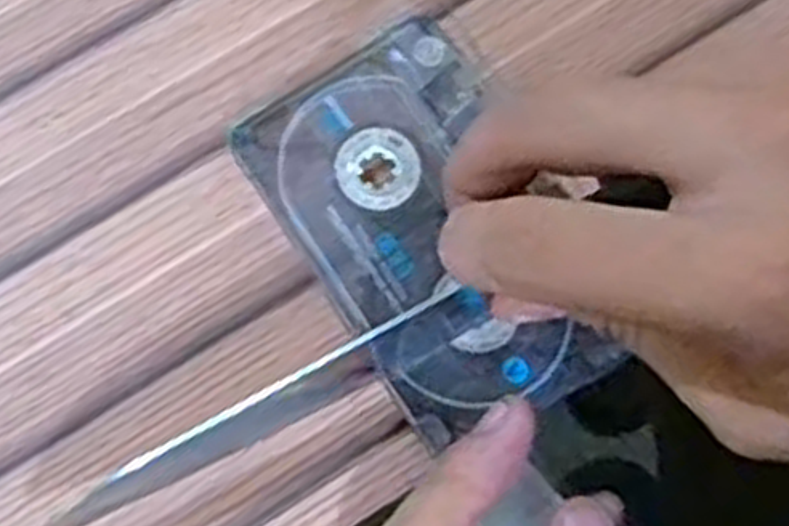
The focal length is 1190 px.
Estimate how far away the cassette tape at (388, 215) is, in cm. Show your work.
Edges: (340, 63), (550, 406)
Physical size ≈ 10.0 cm
Size in the image = √((550 − 340)² + (406 − 63)²) = 402 px
Depth = focal length × physical size / size in the image = 1190 × 10.0 / 402 = 29.6 cm
